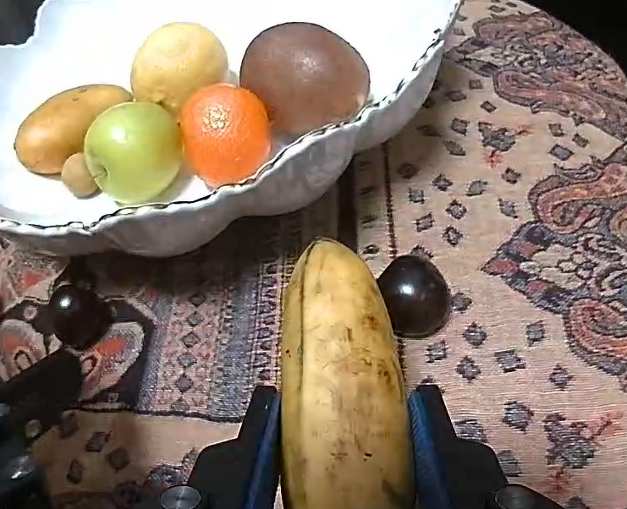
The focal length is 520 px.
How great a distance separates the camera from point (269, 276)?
219mm

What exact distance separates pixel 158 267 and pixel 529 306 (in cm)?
16.2

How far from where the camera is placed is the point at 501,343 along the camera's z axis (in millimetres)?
181

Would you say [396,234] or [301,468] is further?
[396,234]

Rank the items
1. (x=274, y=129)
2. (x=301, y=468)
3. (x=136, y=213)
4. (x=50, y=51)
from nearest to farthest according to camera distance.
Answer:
(x=301, y=468)
(x=136, y=213)
(x=274, y=129)
(x=50, y=51)

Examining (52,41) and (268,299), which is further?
(52,41)

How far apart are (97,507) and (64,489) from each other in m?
0.018

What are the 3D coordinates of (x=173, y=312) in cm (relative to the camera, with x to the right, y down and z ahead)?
(-6.0, 2.5, 21.8)

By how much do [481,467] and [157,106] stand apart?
21.4 centimetres

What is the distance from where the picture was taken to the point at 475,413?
0.167 m

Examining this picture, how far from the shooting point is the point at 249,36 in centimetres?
32.2

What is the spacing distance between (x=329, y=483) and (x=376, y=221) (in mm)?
147

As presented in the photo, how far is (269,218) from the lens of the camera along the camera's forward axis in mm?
238

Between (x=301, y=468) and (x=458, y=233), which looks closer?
(x=301, y=468)

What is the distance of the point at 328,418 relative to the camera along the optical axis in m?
0.101

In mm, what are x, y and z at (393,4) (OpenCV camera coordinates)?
(43, -140, 264)

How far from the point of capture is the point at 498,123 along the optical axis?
0.821ft

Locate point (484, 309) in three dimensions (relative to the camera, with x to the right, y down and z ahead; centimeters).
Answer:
(6.5, 2.1, 19.1)

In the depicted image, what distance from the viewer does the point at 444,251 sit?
0.688 feet

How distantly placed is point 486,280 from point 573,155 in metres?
0.087

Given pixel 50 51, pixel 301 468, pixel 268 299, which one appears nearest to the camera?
pixel 301 468

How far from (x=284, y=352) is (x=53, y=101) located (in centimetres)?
22.7

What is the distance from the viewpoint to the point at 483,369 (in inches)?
6.94
